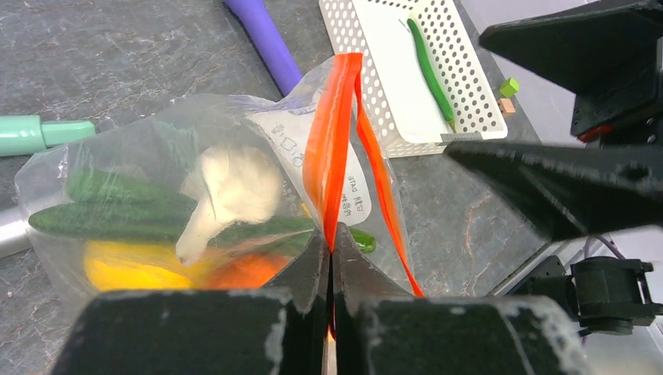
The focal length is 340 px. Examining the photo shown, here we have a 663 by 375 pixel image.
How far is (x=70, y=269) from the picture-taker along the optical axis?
0.259 meters

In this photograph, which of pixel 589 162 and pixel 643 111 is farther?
pixel 643 111

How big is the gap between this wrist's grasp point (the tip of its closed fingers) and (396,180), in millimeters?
327

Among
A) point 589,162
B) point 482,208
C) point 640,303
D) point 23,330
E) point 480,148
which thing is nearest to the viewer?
point 589,162

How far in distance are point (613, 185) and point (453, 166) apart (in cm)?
40.0

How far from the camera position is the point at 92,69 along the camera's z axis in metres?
0.335

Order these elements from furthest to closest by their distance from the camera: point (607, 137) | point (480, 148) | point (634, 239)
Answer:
point (634, 239), point (607, 137), point (480, 148)

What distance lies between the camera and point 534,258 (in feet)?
1.810

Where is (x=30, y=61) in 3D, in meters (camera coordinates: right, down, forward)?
(-0.286, -0.119, 0.313)

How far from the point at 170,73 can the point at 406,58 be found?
1.217 feet

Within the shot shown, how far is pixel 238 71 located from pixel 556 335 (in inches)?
17.13

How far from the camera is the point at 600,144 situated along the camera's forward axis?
0.663 ft

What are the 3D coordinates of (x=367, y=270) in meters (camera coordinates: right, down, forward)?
(0.008, 0.023, 0.093)

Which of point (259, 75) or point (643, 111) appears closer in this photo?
point (643, 111)

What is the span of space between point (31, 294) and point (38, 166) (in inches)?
4.01

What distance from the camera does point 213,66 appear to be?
398 mm

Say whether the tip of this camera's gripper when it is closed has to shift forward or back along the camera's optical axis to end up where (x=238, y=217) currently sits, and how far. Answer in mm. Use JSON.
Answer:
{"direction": "forward", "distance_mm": 83}

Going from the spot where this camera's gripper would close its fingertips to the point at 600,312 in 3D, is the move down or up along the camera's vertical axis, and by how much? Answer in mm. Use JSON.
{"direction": "down", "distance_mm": 126}

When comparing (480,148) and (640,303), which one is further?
(640,303)

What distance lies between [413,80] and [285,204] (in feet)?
1.312

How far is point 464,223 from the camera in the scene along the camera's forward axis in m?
0.500

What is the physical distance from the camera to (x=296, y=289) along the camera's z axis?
0.079 m

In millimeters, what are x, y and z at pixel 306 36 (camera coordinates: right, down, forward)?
(-44, -218, 483)

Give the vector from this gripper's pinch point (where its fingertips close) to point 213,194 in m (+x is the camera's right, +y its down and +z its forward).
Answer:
(-0.080, -0.014, 0.076)

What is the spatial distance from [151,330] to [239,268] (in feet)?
0.729

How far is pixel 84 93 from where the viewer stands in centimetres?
32.4

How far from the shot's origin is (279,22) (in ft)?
1.538
